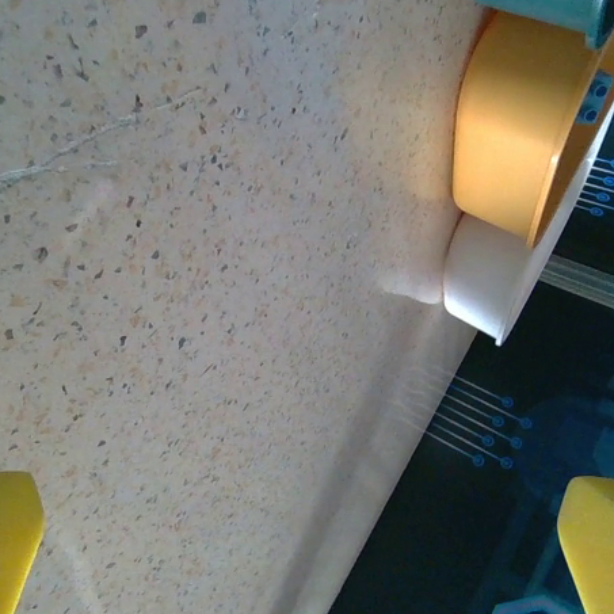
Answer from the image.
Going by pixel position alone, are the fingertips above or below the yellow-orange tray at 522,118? below
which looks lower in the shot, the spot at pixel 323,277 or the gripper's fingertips the gripper's fingertips
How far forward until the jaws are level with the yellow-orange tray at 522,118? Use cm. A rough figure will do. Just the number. 23
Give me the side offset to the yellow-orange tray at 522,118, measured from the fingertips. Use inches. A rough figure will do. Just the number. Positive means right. 5
